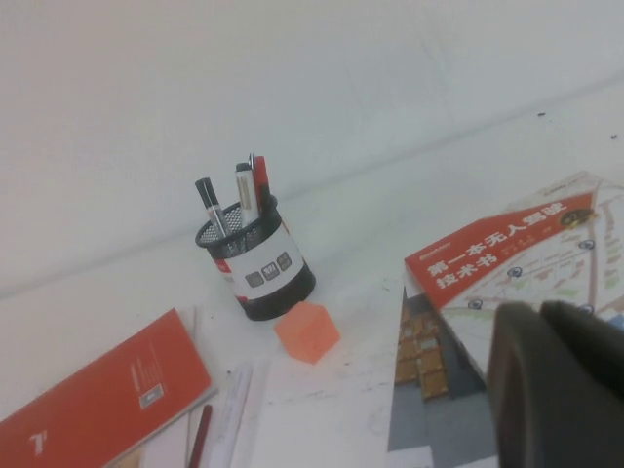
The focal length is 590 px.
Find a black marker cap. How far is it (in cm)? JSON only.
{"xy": [205, 185], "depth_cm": 58.4}
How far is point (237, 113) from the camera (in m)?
0.816
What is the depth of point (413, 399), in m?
0.395
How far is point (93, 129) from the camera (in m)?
0.873
